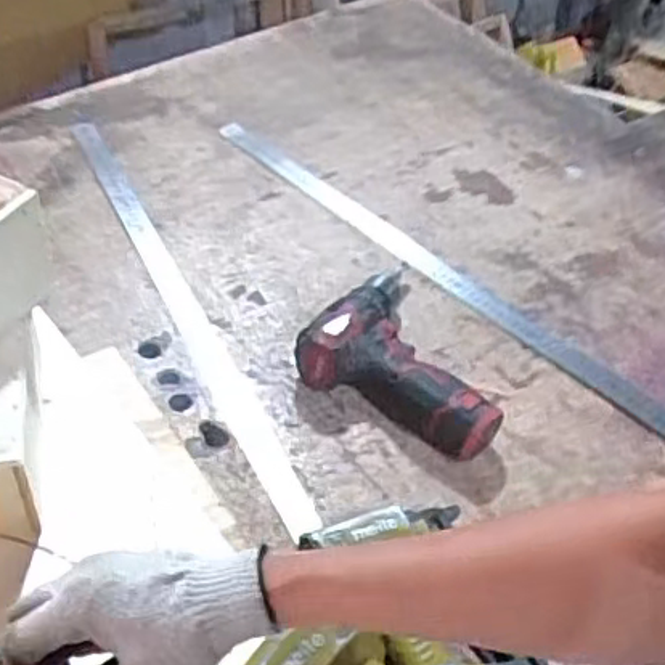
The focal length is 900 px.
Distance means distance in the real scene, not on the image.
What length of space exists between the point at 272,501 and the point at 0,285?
283 mm

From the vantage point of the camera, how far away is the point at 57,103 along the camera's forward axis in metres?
1.15

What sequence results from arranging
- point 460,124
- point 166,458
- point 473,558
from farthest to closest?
point 460,124
point 166,458
point 473,558

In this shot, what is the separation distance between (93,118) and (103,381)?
0.45 metres

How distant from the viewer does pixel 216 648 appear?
473 millimetres

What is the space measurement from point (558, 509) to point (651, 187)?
0.66 meters

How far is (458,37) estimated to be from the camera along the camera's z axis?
4.014 ft

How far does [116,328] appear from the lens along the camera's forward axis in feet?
2.91

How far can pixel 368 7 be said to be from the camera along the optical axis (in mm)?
1301

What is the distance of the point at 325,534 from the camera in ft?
2.25

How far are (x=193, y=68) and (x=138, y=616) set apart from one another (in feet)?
2.94

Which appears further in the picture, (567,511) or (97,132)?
(97,132)

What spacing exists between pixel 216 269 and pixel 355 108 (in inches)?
12.87

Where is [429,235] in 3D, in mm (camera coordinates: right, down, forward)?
(100, -100, 994)

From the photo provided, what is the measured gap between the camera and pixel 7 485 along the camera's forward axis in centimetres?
63.6

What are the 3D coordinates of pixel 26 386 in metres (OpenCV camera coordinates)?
(-0.239, 0.041, 0.687)

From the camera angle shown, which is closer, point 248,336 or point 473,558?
point 473,558

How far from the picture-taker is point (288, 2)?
5.906 feet

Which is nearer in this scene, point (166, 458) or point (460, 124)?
point (166, 458)

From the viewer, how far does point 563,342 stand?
898mm

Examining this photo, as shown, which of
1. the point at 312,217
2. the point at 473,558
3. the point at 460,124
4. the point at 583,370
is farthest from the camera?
the point at 460,124

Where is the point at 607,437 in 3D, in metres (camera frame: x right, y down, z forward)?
(0.239, 0.094, 0.820)

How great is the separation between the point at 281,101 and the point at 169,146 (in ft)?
0.54
